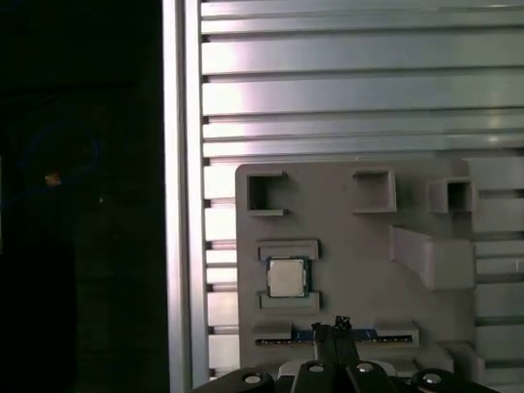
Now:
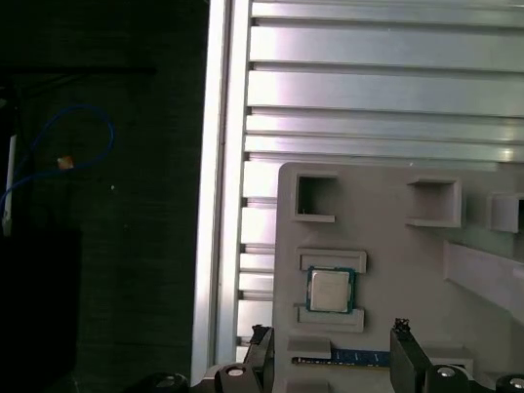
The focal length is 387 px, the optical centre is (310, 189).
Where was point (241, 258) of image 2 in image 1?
[207, 255]
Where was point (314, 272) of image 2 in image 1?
[272, 262]
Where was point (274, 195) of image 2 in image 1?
[234, 195]
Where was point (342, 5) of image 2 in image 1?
[283, 18]
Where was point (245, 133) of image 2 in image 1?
[203, 140]
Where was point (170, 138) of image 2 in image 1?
[154, 149]
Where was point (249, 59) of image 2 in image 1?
[202, 73]
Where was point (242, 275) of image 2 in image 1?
[210, 270]
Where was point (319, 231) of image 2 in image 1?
[275, 225]
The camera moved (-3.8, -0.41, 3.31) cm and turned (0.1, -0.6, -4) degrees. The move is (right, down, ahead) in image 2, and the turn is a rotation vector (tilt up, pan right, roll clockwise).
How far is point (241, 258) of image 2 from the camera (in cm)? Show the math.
Same point in image 1: (207, 255)
Lens distortion: small
Without the rotation = (207, 255) rotated by (-0.1, 0.6, 4) degrees = (207, 248)
Shift in x = 207 - 241 = -34 px
Pixels from centre = 207 - 310 = -103 px
Depth = (focal length · move right - pixels from centre · move ahead) / shift = (387 · (-3.8) - (-103) · 3.31) / (-34) = (-1470.6 - (-340.93)) / (-34) = -1129.67 / (-34) = 33.2 cm
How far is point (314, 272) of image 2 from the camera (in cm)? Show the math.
Same point in image 1: (272, 262)
Lens distortion: small
Without the rotation = (272, 262) rotated by (-0.1, 0.6, 4) degrees = (271, 260)
Shift in x = 271 - 314 = -43 px
Pixels from centre = 271 - 310 = -39 px
Depth = (focal length · move right - pixels from centre · move ahead) / shift = (387 · (-3.8) - (-39) · 3.31) / (-43) = (-1470.6 - (-129.09)) / (-43) = -1341.51 / (-43) = 31.2 cm
